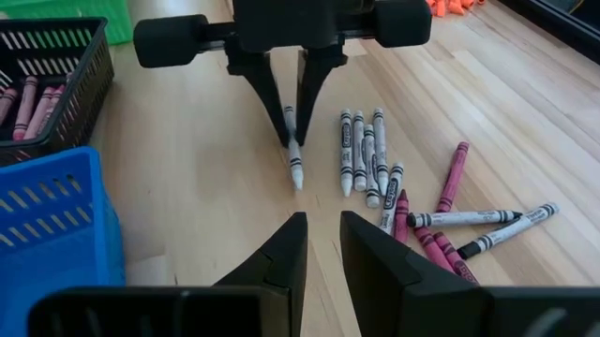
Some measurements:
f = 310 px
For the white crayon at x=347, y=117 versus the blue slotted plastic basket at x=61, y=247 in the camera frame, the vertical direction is up.
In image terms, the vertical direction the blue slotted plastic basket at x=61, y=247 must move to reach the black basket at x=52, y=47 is up.
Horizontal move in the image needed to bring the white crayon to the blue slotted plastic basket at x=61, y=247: left.
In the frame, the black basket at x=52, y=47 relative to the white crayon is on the left.
